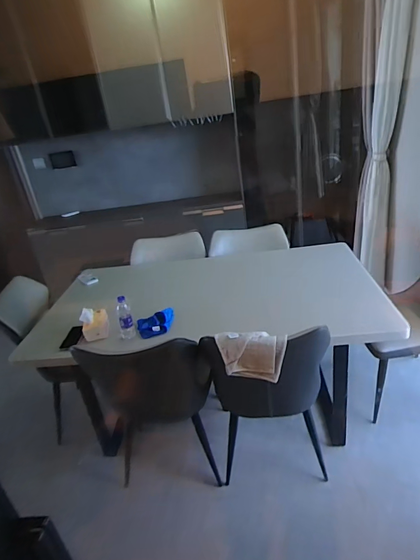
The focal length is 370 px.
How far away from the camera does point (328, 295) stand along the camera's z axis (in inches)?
87.97

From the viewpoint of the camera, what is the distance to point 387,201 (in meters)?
2.540

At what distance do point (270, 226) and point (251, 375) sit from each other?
116.1cm

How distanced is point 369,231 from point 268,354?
69.11 inches

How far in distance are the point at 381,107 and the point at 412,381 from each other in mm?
1609

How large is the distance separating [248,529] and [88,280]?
1.428 meters

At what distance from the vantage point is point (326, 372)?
5.261 feet

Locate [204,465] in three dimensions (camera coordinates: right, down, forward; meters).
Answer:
(-0.026, 0.854, 1.689)

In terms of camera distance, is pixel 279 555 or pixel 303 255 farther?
pixel 303 255

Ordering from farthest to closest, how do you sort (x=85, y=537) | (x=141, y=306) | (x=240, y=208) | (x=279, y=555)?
1. (x=240, y=208)
2. (x=141, y=306)
3. (x=85, y=537)
4. (x=279, y=555)

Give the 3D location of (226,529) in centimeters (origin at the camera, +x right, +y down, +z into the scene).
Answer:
(6.8, 106.3, 156.6)

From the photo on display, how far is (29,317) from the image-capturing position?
6.289ft

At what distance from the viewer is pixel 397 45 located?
2034mm

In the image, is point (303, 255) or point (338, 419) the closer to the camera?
point (338, 419)

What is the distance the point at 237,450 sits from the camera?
164.5 centimetres

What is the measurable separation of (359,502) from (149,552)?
92.1 centimetres

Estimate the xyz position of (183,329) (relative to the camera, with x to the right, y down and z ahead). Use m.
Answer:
(-0.163, 0.300, 2.220)

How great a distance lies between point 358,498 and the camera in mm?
1512

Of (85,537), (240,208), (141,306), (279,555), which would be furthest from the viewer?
(240,208)

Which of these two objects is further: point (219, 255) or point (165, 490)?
point (219, 255)

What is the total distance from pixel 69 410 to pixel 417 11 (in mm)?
2696

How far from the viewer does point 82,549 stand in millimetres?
1609

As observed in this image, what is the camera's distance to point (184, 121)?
2471 mm
